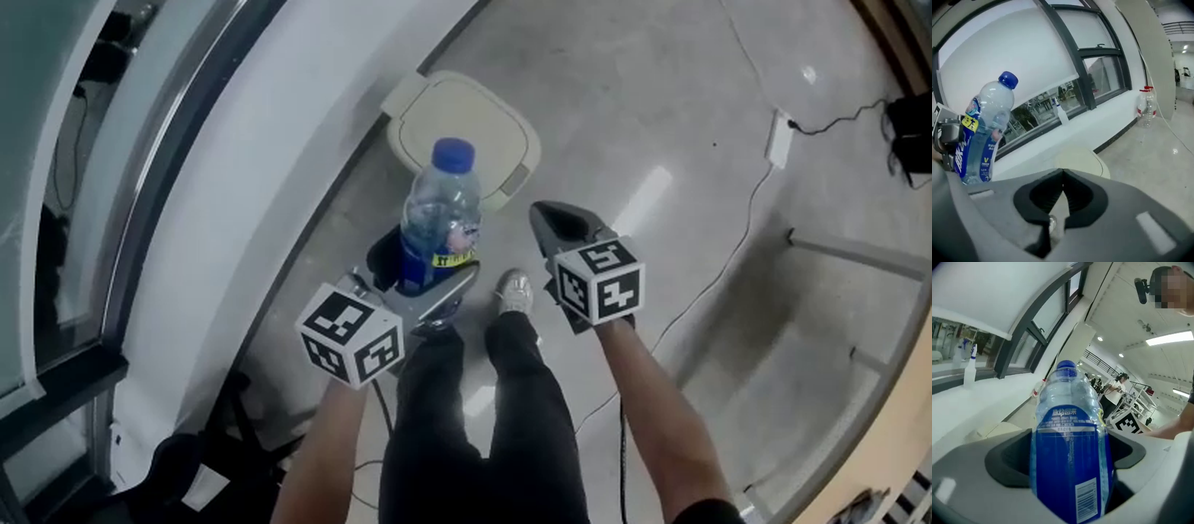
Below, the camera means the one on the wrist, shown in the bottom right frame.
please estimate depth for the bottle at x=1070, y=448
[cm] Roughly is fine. 7cm, roughly.
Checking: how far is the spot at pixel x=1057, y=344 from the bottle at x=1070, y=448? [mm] Estimated: 1735mm.
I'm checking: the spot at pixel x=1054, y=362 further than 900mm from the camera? yep
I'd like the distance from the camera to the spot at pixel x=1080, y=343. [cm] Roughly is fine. Roughly 142cm from the viewpoint.
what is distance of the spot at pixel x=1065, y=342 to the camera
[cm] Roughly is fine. 148cm.
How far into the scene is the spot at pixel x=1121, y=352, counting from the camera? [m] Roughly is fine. Maybe 2.74m.
